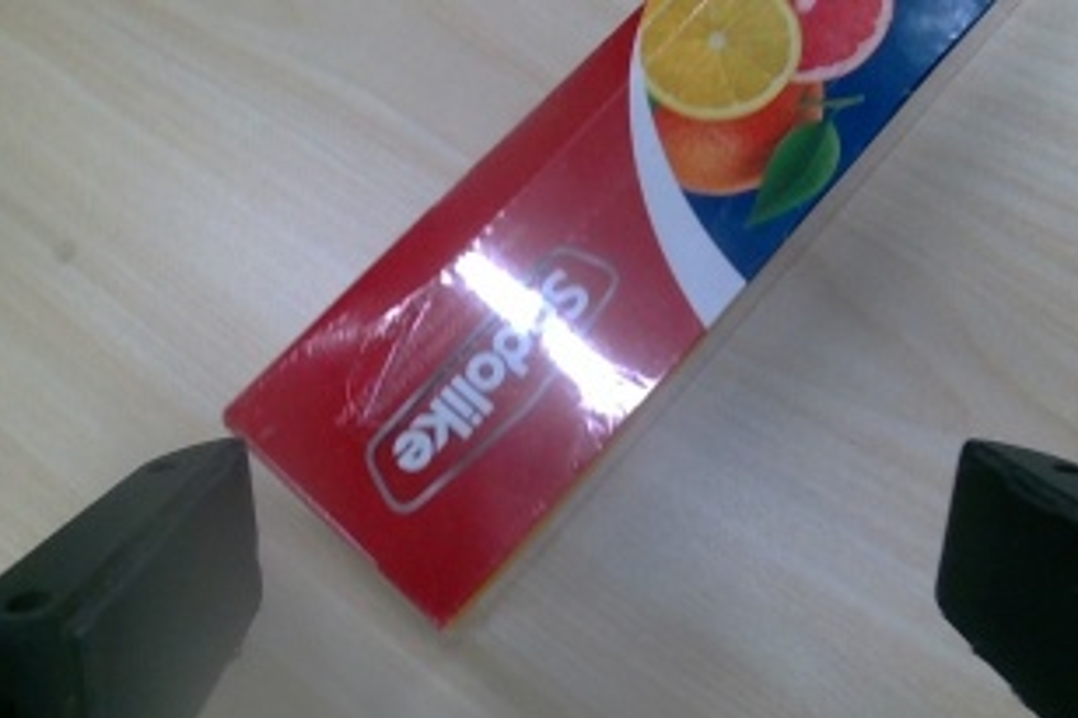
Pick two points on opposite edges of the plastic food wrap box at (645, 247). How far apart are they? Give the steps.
Real size ≈ 5.0 cm
Endpoints: (518, 127), (719, 317)
Apparent size = √((719 − 518)² + (317 − 127)²) = 277 px
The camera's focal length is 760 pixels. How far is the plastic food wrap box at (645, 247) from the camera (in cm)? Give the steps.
Depth = focal length × real size ÷ apparent size = 760 × 5.0 ÷ 277 = 13.7 cm
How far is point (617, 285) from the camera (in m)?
0.129
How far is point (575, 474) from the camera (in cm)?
12.5
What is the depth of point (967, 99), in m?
0.192
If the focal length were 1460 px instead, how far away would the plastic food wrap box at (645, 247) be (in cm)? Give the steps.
Depth = focal length × real size ÷ apparent size = 1460 × 5.0 ÷ 277 = 26.4 cm
